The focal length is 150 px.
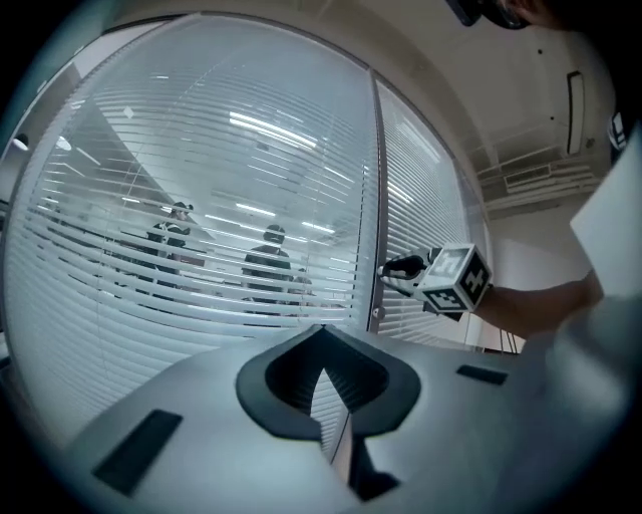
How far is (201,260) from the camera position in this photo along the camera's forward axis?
7.64 inches

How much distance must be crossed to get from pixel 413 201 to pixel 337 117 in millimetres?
369

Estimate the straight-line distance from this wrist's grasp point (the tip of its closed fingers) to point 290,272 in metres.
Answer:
0.166

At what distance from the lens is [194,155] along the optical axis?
0.614 ft

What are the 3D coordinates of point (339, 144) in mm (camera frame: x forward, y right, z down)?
(338, 46, -288)

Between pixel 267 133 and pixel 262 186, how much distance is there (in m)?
0.130

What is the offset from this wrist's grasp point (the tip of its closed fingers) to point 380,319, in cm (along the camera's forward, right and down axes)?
(22.6, 13.4, 10.2)

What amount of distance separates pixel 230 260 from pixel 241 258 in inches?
0.69

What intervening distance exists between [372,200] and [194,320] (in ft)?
1.467

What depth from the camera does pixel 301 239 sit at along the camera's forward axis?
27.5cm

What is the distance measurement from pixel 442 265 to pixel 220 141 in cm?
42.2

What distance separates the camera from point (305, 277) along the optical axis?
0.274m

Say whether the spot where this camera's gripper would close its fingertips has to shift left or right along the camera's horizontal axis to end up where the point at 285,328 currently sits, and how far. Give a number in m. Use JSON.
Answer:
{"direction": "left", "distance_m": 0.071}

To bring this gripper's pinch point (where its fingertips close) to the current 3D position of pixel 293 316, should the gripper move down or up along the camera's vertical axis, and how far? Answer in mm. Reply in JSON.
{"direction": "down", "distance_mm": 55}

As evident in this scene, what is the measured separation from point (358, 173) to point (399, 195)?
0.170m

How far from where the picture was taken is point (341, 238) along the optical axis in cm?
31.7

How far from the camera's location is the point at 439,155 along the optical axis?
2.504 feet

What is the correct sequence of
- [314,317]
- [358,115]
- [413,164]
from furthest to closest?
[413,164] > [358,115] > [314,317]

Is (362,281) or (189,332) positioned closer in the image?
(189,332)

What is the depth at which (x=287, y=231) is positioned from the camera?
264 mm

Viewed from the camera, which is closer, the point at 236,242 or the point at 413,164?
the point at 236,242

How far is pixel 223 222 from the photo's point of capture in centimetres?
21.3

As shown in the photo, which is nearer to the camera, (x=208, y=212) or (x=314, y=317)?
(x=208, y=212)

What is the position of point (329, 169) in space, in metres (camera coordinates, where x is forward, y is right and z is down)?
(0.317, 0.017, -0.197)

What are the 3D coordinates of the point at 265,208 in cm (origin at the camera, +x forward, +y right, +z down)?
(24.8, -9.8, -8.2)

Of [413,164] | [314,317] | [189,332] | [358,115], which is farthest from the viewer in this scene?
[413,164]

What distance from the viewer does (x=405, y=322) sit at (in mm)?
406
